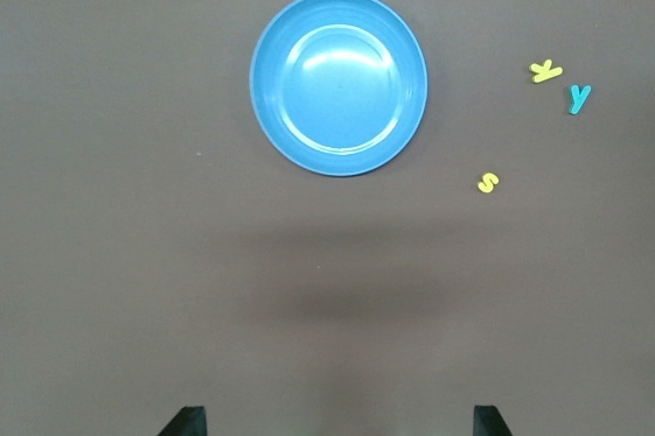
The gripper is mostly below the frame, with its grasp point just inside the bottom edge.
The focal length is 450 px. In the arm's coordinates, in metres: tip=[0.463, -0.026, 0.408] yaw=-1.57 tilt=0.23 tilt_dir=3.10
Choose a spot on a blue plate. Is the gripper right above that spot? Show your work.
Blue plate: pixel (339, 88)
Going straight down, the gripper lands at: (363, 189)
Gap right in the picture ≈ -0.025 m
Gap up in the picture ≈ 0.119 m
Picture right, in the arm's axes = (cos(yaw), sin(yaw)) = (cos(-1.57), sin(-1.57)) = (0.001, -1.000)
Picture up, in the arm's axes = (-sin(yaw), cos(yaw)) = (1.000, 0.001)
Move = gap right * picture right + gap up * picture up = -0.025 * (0.001, -1.000) + 0.119 * (1.000, 0.001) = (0.119, 0.025) m
Goal = tip + move = (0.463, -0.026) + (0.119, 0.025) = (0.582, -0.001) m
Distance to move = sqrt(0.119^2 + 0.025^2) = 0.122 m
Lined up (within 0.02 m)? 0.122 >= 0.02, so no
